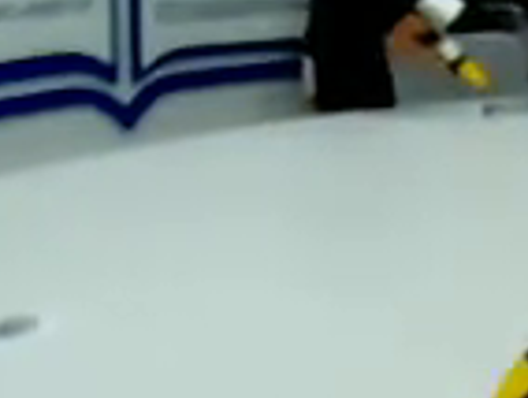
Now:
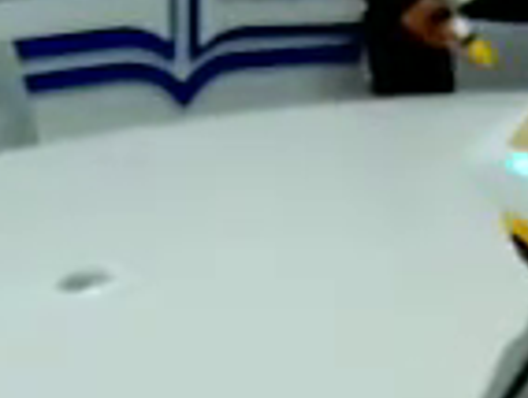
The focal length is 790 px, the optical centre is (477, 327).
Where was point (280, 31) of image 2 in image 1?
[221, 50]
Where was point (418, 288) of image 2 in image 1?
[350, 319]
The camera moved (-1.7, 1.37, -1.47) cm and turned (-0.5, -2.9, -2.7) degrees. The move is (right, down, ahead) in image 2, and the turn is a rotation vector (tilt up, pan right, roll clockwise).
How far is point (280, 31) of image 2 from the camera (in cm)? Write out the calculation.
In image 1: (221, 50)
Lens distortion: too large to triangulate
Estimated depth ≈ 234.6 cm
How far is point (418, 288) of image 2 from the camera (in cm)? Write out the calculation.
In image 1: (350, 319)
Lens distortion: small
Corrected for the turn = (350, 319) rotated by (0.5, 2.9, 2.7) degrees = (391, 307)
Shift in x = 391 − 418 = -27 px
Pixels from centre = 391 − 477 = -86 px
Depth = (focal length × move right − pixels from centre × move ahead) / shift = (790 × (-1.7) − (-86) × (-1.47)) / (-27) = (-1343 − 126.42) / (-27) = -1469.42 / (-27) = 54.4 cm
